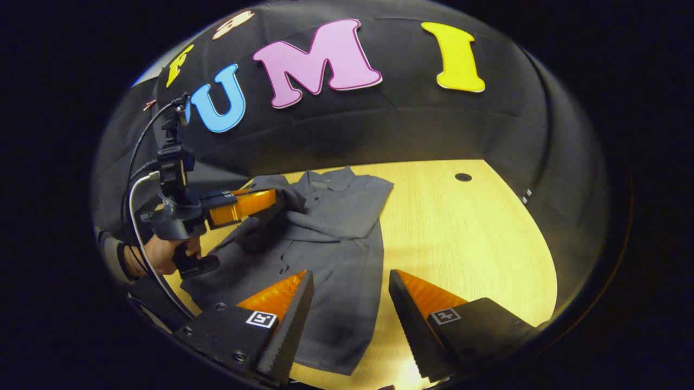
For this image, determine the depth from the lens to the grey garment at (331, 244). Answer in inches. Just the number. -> 12.9
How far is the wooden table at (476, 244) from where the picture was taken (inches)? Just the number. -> 9.3
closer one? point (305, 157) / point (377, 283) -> point (377, 283)
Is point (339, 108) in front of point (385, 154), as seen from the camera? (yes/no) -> Yes.
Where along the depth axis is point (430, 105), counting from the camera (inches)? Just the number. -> 15.1
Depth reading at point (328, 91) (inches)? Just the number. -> 16.2
